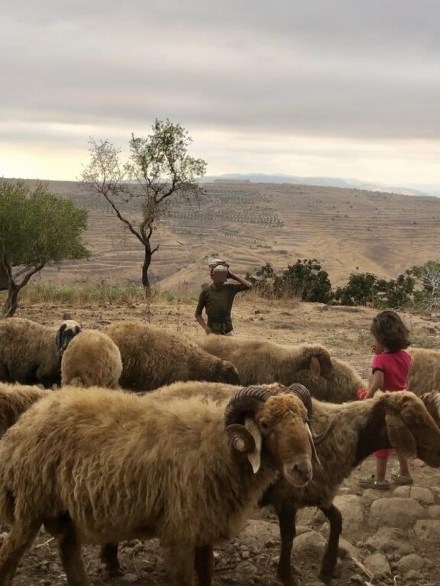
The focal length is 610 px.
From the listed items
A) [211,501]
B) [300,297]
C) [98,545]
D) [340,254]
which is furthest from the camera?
[340,254]

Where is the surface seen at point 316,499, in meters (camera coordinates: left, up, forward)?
(-0.82, -1.74, 5.11)

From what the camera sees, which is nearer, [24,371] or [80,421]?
[80,421]

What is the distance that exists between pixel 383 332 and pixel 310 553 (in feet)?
7.21

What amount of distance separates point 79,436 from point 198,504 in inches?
37.4

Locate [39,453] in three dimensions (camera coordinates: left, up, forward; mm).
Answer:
(1255, -1117, 4227)

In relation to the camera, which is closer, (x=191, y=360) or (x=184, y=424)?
(x=184, y=424)

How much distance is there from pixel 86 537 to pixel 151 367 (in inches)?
167

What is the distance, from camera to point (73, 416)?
432 cm

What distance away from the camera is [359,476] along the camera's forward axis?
22.8ft

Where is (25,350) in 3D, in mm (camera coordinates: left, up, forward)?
(2879, -851, 9000)

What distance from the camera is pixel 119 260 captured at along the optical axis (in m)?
55.5

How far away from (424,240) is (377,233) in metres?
6.41

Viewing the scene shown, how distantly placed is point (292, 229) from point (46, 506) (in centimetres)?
7512

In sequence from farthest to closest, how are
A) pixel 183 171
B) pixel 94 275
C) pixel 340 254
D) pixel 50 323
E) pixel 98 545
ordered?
pixel 340 254 → pixel 94 275 → pixel 183 171 → pixel 50 323 → pixel 98 545

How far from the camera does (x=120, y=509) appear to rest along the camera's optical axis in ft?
13.4

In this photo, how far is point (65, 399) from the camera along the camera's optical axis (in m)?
4.46

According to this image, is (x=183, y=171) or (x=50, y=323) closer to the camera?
(x=50, y=323)

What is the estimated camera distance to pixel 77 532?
4.32 metres

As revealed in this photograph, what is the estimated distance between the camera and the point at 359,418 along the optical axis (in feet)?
17.4

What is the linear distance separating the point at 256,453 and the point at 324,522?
8.17 ft

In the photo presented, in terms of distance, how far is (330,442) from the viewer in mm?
5262

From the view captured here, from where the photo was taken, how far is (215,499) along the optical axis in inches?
160
